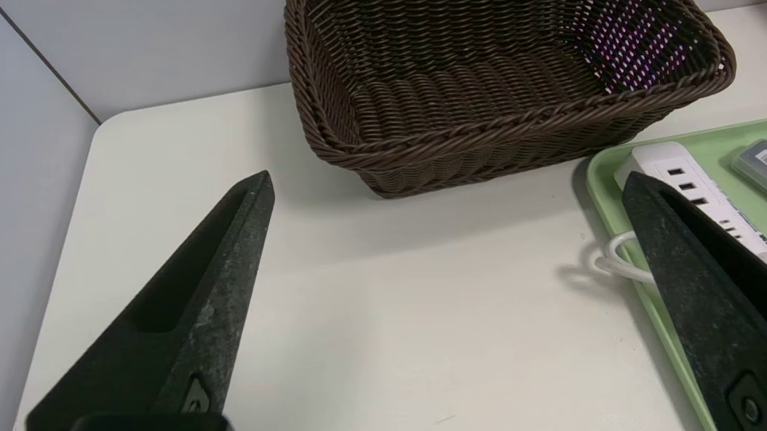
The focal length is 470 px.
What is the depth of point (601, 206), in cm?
35.4
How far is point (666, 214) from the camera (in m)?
0.100
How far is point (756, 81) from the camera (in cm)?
43.9
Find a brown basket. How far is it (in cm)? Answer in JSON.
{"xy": [490, 60], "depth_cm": 45.8}
